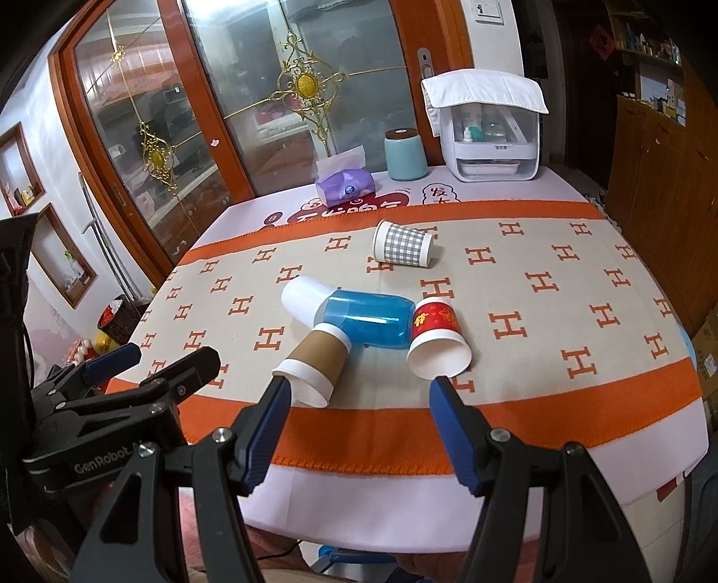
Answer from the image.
Suppose a cable pulls the red paper cup seen at (438, 342) and the grey checked cup seen at (403, 249) toward the lens at the same speed. Does the grey checked cup seen at (403, 249) arrive first?
Answer: No
Suppose a leash fixed at the camera lets a toy go as far as the red paper cup seen at (438, 342) at most. Could the toy get to the grey checked cup seen at (403, 249)?
Answer: No
If this photo were flipped top to bottom, would the red paper cup seen at (438, 342) appear to the left or right of the brown paper cup seen at (314, 361)?
Answer: Right
Putting the red paper cup seen at (438, 342) into the spot the white cup seen at (303, 298) currently occupies means moving it which way in the image, left or right?
Answer: Left
